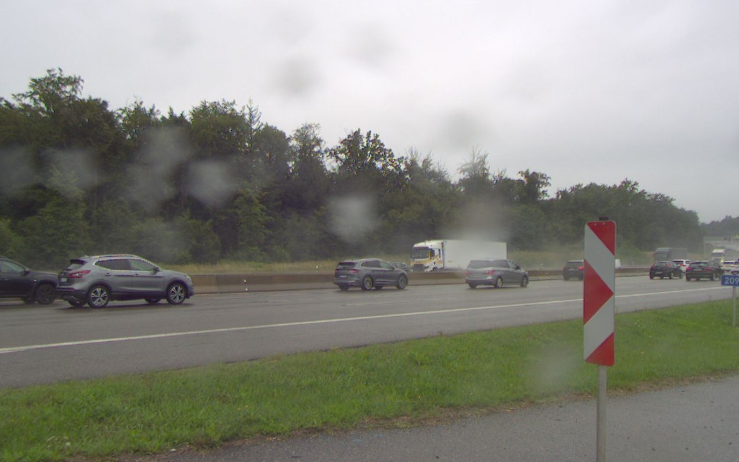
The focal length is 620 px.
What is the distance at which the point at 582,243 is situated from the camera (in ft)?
15.6

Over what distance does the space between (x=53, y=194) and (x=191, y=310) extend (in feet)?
199

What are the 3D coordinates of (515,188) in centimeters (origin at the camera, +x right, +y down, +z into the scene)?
(109, -30, 484)

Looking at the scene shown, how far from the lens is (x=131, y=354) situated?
725 centimetres

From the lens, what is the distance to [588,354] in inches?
184

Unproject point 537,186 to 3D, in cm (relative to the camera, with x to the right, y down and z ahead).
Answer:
(126, -32, 486)

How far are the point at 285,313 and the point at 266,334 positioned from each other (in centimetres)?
389

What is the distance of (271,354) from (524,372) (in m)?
3.07

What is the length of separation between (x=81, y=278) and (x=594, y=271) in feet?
53.0

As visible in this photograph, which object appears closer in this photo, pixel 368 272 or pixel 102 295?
pixel 102 295

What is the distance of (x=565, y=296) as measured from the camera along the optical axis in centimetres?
474

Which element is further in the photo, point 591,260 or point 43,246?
point 43,246

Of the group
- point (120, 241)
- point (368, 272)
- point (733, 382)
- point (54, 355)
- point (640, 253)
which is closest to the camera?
point (640, 253)

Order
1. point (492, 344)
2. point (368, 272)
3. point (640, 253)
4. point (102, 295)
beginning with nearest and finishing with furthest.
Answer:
point (640, 253) → point (492, 344) → point (102, 295) → point (368, 272)

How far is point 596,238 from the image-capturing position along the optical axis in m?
4.67

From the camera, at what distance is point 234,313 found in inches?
533

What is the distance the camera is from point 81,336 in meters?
9.03

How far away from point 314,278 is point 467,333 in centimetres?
2423

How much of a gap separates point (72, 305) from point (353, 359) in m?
12.3

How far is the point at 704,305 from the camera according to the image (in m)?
17.3

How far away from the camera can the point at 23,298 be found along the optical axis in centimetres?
1946

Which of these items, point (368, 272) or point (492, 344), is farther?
point (368, 272)

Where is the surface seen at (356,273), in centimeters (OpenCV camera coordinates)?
(-71, 210, 3119)
